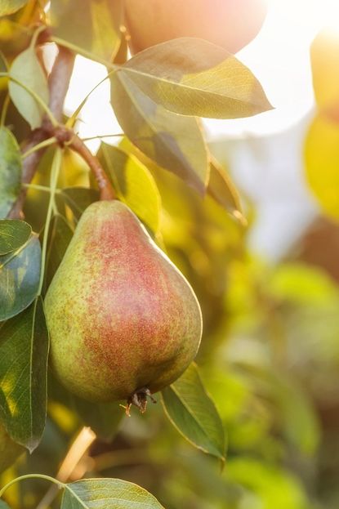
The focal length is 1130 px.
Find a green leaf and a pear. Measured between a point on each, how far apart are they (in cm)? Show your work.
Green leaf: at (196, 80), depth ~ 49.3 cm
Pear: at (118, 311), depth ~ 46.7 cm
Gap across the image ~ 10.4 cm
Depth gap = 49.3 - 46.7 = 2.6 cm
Straight-line distance = sqrt(gap across the image**2 + depth gap**2) = sqrt(10.4**2 + 2.6**2) = 10.7 cm
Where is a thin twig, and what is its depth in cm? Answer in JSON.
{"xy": [93, 167], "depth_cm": 52.2}
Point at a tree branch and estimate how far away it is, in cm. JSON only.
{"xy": [42, 132], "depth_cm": 54.1}
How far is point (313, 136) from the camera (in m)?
0.752
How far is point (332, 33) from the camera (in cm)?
63.5
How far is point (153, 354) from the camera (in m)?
0.472
